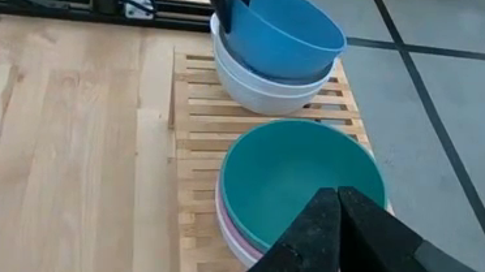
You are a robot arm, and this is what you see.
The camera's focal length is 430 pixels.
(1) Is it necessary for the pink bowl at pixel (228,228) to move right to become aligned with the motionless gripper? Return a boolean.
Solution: true
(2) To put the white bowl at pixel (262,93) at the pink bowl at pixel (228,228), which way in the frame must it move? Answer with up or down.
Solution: down
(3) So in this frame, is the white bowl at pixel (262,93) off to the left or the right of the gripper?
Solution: left
